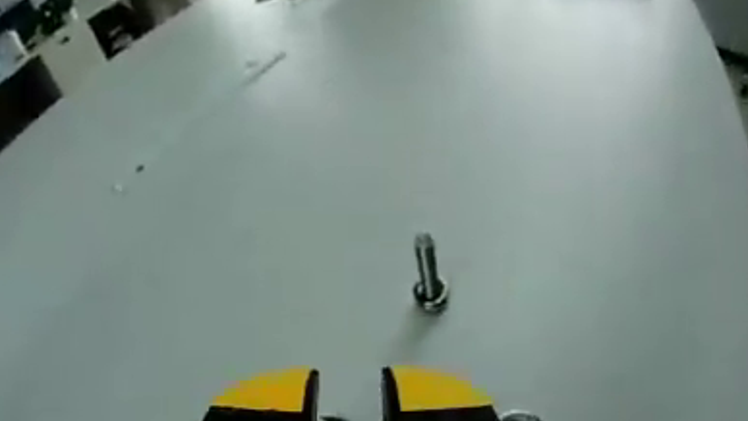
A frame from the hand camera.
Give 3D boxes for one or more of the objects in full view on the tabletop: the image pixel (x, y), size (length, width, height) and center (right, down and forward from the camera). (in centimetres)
1. metal bolt: [430, 292], [1.6, 1.3, 6.1], [2.9, 3.8, 21.6] cm

